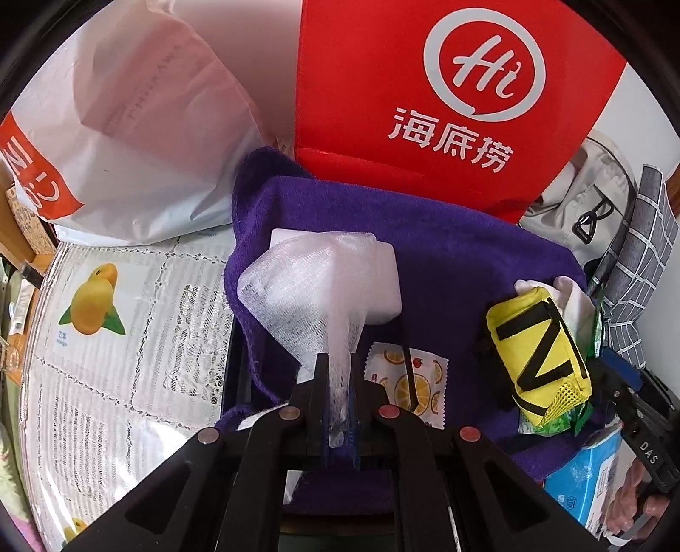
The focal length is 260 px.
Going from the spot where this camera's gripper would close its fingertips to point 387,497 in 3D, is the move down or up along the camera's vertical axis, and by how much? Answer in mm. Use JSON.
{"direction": "down", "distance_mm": 71}

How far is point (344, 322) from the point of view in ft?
0.44

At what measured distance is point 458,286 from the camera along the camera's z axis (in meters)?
0.20

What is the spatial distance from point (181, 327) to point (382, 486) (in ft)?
0.53

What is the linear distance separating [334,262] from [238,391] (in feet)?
0.28

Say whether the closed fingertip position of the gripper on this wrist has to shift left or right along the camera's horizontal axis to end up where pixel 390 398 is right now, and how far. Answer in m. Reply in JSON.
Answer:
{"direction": "right", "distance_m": 0.035}

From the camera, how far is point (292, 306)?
0.13 m

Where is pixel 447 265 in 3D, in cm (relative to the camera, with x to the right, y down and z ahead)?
(9.4, -2.5, 20.6)

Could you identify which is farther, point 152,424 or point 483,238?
point 483,238

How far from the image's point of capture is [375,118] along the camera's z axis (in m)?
0.14

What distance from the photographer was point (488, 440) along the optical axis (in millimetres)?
61

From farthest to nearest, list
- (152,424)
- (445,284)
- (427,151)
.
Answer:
(445,284) → (427,151) → (152,424)

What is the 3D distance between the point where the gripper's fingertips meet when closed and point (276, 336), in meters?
0.03

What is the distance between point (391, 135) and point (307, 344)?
0.15 metres

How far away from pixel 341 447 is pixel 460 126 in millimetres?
222

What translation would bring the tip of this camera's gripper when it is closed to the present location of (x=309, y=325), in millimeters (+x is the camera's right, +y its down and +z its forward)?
(-13, -19, 1)

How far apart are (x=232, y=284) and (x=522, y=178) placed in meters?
0.24

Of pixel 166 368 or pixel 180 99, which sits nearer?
pixel 180 99

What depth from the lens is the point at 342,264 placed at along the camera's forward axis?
0.472 ft

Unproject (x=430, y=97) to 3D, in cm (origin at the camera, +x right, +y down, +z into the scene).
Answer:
(6.0, -12.5, 12.2)

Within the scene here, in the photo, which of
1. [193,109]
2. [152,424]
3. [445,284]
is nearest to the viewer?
[193,109]

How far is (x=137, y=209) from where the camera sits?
127mm

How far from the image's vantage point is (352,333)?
0.441 feet

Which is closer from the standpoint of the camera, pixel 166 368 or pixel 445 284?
pixel 166 368

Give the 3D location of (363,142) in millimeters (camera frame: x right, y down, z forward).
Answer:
(20, -110, 164)

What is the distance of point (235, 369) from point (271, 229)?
0.09 m

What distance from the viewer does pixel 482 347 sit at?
0.567 feet
